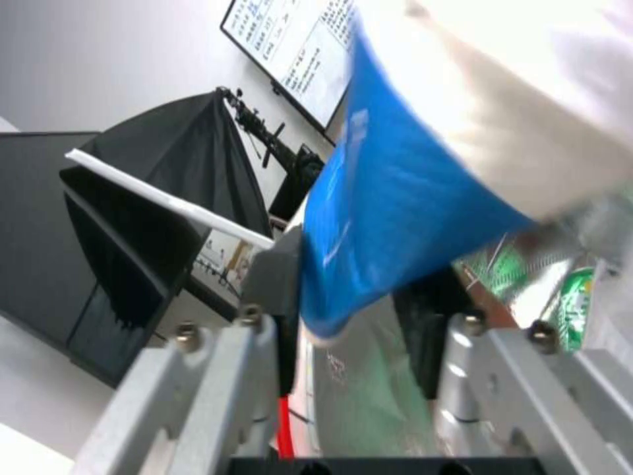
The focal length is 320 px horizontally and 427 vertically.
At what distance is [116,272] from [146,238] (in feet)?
0.524

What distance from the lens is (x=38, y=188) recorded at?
88.6 cm

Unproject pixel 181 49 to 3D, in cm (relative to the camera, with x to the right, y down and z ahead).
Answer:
(-96.6, -102.7, 224.6)

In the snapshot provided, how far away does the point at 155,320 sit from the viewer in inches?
34.40

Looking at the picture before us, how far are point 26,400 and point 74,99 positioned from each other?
7.344 feet

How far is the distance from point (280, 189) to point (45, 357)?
6.765ft

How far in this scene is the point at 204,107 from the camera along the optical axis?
1.167 metres

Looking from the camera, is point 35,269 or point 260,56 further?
point 260,56

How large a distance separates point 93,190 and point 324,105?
5.303ft

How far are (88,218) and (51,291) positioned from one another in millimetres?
244

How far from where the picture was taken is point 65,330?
2.345ft

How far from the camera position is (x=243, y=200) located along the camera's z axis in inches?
45.06

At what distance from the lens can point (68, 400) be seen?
73.1 centimetres

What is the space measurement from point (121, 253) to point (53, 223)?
16.8cm

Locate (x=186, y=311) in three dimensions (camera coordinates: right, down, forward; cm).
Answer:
(-50.5, 19.8, 122.5)

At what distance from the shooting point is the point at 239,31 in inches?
84.22

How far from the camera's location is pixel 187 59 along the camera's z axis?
226.7cm

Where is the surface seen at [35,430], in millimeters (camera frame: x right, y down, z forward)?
(-580, 288, 657)

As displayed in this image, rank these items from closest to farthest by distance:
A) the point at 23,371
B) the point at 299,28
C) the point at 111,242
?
the point at 23,371 < the point at 111,242 < the point at 299,28

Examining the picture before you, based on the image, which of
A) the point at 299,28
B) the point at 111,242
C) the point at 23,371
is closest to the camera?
the point at 23,371

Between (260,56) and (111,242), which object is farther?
(260,56)

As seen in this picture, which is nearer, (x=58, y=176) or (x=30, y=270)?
(x=30, y=270)

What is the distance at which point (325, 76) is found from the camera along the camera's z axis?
2243mm
